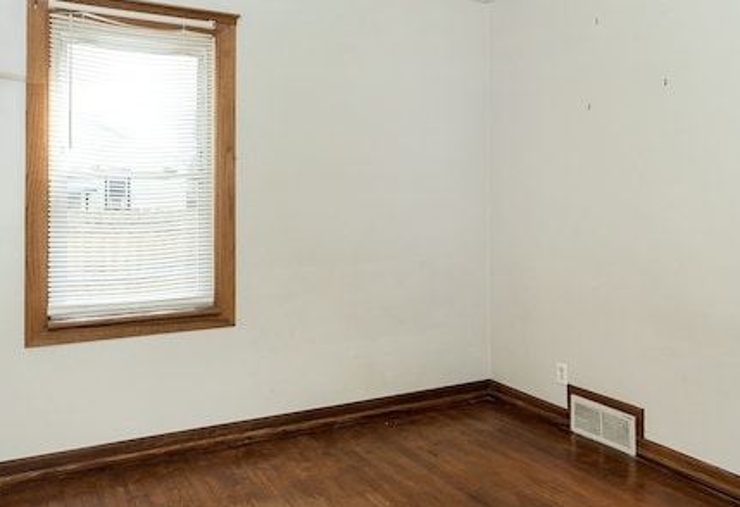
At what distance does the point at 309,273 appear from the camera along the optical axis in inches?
149

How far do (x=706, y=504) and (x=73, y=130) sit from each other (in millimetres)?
3528

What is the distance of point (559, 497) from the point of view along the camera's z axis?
118 inches

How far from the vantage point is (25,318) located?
3046mm

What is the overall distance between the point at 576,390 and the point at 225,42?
289cm

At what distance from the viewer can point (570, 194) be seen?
3.79 metres

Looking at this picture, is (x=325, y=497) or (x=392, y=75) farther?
(x=392, y=75)

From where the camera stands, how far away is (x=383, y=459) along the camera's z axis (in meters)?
3.41

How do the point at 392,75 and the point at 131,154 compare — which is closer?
the point at 131,154

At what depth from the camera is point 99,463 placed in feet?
10.6

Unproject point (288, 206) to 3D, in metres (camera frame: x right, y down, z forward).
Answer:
(-0.48, -0.29, 3.69)

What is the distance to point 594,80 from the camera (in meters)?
3.57

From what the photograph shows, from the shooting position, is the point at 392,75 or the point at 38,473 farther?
the point at 392,75

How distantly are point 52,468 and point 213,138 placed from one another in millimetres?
1863

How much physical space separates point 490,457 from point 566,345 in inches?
34.4

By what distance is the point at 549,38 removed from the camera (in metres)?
3.85

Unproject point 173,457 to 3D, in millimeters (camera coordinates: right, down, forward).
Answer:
(-1054, 1089, 3400)

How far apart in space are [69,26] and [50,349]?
5.31 ft

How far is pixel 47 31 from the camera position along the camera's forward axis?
2984mm

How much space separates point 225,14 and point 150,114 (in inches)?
27.7

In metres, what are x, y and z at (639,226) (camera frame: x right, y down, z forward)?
(1.47, -0.15, 3.37)
